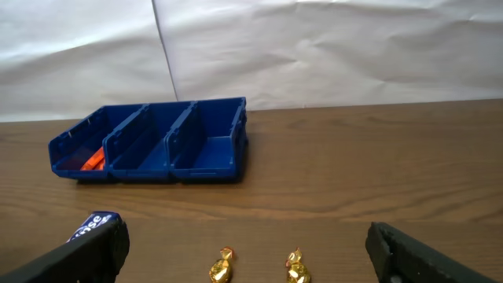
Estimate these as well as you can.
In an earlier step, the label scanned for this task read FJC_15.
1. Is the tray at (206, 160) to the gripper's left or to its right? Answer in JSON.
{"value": "left"}
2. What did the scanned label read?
The scanned label read FJC_15.
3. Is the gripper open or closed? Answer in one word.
Open
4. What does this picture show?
A wooden surface with a row of blue bins against a white backdrop, a small blue and white item on the left, and two shiny gold-coloured pieces near the bottom between dark gripper fingers.
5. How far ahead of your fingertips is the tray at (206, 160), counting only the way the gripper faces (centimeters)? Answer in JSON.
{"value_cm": 30.4}
